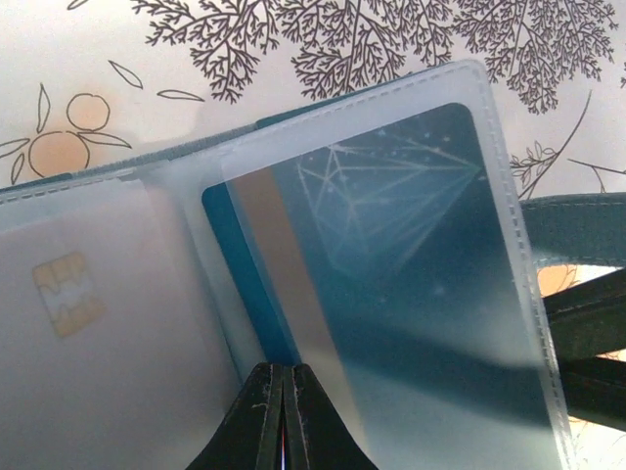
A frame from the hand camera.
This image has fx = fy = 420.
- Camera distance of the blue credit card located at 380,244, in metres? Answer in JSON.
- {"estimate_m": 0.096}
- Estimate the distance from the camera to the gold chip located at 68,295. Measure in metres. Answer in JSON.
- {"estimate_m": 0.062}
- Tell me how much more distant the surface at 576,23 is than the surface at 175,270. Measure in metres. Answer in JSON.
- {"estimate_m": 0.050}
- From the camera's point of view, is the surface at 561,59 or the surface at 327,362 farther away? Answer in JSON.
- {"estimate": "surface at 561,59"}
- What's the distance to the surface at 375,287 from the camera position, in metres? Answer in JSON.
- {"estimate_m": 0.096}
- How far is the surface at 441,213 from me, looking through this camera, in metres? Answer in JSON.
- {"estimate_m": 0.106}
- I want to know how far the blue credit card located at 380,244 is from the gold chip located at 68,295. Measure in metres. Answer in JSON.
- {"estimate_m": 0.063}
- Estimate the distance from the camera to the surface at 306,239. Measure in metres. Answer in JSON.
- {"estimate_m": 0.090}
